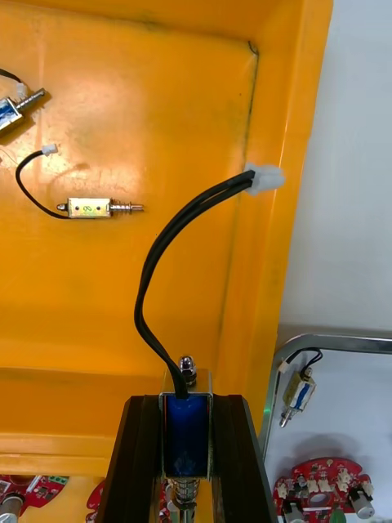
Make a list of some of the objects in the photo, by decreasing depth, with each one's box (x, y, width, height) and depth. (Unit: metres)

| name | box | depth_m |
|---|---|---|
| red circuit board | [273, 457, 98, 66] | 0.284 |
| red circuit board | [0, 475, 69, 40] | 0.274 |
| orange plastic bin | [0, 0, 332, 523] | 0.234 |

